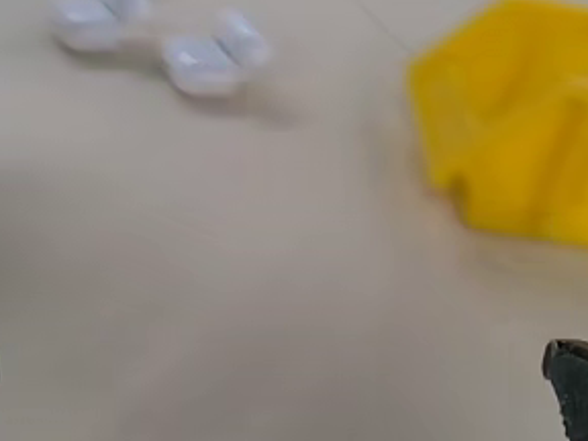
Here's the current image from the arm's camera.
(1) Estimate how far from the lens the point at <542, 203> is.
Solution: Somewhere near 38.1 centimetres.
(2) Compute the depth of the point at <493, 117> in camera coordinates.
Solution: Somewhere near 47.4 centimetres.
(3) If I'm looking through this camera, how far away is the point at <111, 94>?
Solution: The camera is 43.4 centimetres from the point at <111, 94>.
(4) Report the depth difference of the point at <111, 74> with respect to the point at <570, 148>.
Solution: By about 9.3 centimetres.
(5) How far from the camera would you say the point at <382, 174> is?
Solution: Looks like 41.9 centimetres.
